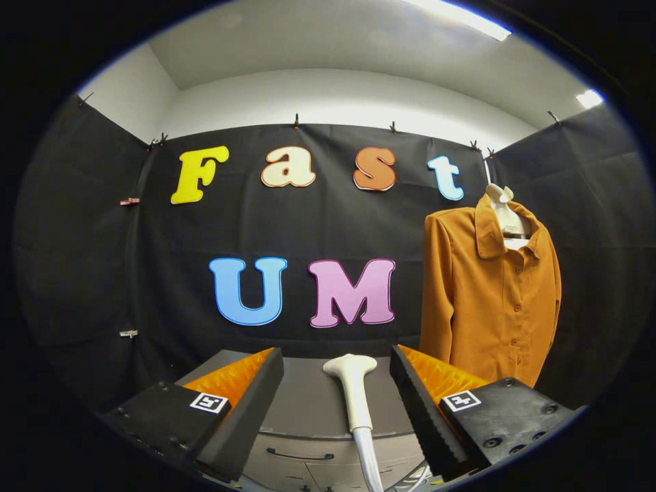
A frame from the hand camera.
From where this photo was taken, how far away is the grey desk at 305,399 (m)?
0.328 m.
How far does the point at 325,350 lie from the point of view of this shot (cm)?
84.0 cm.
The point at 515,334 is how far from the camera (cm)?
33.9 cm.
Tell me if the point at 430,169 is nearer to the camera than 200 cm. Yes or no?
Yes.
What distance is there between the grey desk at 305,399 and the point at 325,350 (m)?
0.540 m.
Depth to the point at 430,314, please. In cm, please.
40.5 cm.
